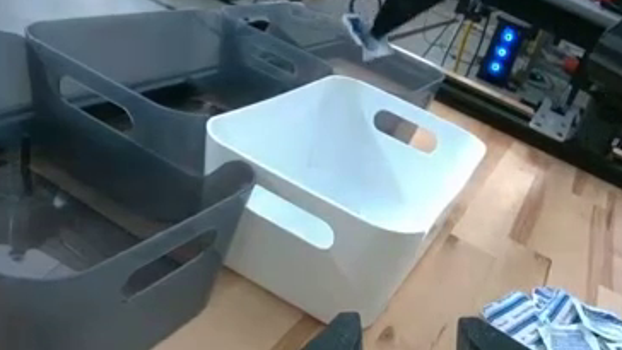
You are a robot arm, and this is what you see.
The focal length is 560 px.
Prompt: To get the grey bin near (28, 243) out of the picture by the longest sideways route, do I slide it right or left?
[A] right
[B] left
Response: A

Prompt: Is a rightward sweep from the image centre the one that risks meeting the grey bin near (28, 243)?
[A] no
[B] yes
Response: A

